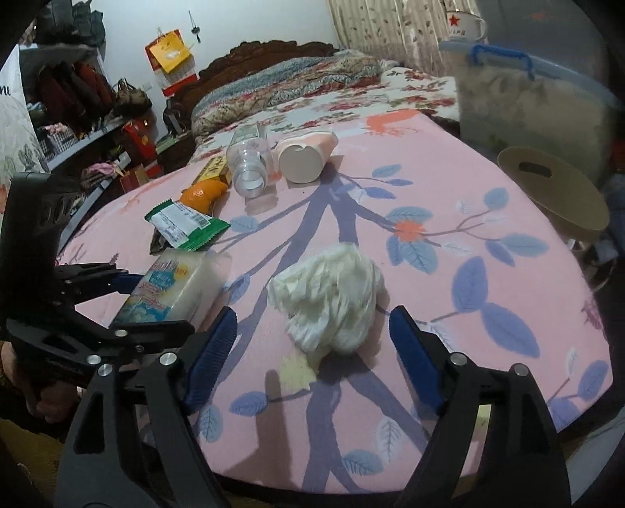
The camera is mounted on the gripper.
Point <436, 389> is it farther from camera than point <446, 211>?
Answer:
No
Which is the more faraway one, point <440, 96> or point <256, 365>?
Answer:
Point <440, 96>
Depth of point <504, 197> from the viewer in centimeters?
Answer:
Around 18.4 cm
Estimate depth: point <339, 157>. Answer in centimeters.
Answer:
Around 32.7 cm
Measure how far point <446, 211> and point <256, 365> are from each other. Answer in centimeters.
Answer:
Around 20.1 cm
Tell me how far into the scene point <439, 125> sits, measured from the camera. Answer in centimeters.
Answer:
Around 54.9 cm
